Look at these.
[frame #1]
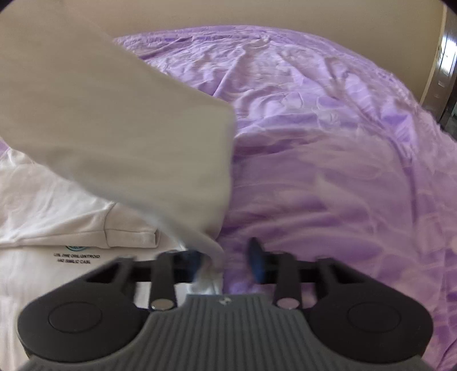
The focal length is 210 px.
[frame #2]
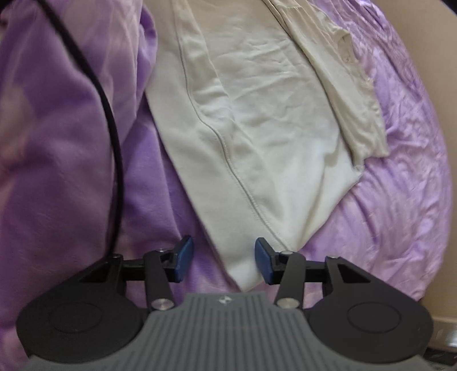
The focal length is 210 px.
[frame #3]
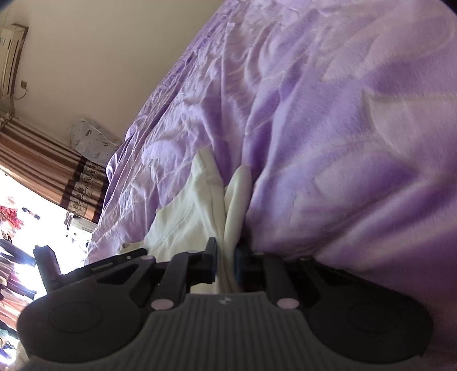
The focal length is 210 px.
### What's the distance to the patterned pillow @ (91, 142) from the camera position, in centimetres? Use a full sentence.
The scene depth at the patterned pillow @ (91, 142) is 169.3 centimetres.

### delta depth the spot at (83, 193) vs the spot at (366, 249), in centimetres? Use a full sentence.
The distance from the camera to the spot at (83, 193) exceeds that to the spot at (366, 249) by 142.6 centimetres.

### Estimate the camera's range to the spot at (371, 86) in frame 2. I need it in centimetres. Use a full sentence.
Along the camera's viewing axis, the spot at (371, 86) in frame 2 is 44.2 centimetres out.

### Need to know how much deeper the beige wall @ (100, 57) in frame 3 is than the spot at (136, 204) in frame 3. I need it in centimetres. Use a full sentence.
The additional distance from the camera to the beige wall @ (100, 57) in frame 3, beyond the spot at (136, 204) in frame 3, is 88.1 centimetres.

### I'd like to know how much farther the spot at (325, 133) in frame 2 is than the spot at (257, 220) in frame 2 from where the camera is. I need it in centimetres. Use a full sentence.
The depth of the spot at (325, 133) in frame 2 minus the depth of the spot at (257, 220) in frame 2 comes out to 14.7 centimetres.

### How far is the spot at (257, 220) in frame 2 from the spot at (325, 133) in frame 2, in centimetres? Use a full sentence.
Taking depth into account, the spot at (257, 220) in frame 2 and the spot at (325, 133) in frame 2 are 23.9 centimetres apart.

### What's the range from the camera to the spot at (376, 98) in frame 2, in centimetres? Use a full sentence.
The range from the camera to the spot at (376, 98) in frame 2 is 44.6 centimetres.

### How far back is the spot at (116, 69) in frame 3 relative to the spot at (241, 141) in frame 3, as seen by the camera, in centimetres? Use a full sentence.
Compared with the spot at (241, 141) in frame 3, the spot at (116, 69) in frame 3 is farther from the lens by 121.8 centimetres.

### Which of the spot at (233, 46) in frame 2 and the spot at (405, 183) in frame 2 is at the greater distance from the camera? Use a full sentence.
Between the spot at (233, 46) in frame 2 and the spot at (405, 183) in frame 2, the object deeper in the scene is the spot at (405, 183) in frame 2.

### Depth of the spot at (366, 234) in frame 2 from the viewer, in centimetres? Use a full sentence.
From the lens, the spot at (366, 234) in frame 2 is about 26.7 centimetres away.

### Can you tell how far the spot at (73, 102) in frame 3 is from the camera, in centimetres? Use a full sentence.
The spot at (73, 102) in frame 3 lies at roughly 150.1 centimetres from the camera.

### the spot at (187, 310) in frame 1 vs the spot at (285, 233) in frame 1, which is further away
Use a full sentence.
Ranking the spot at (187, 310) in frame 1 and the spot at (285, 233) in frame 1 by depth, the farther comes out as the spot at (285, 233) in frame 1.

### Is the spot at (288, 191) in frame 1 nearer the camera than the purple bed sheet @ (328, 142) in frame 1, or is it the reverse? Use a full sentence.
Between the spot at (288, 191) in frame 1 and the purple bed sheet @ (328, 142) in frame 1, the one that comes first in depth is the spot at (288, 191) in frame 1.

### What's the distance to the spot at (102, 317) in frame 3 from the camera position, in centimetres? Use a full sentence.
Seen from the camera, the spot at (102, 317) in frame 3 lies at a depth of 4.5 centimetres.

